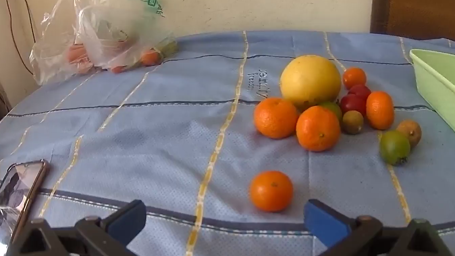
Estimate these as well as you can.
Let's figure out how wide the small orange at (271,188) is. Roughly 0.030 meters.
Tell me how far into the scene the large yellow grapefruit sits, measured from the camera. 0.226 meters from the camera.
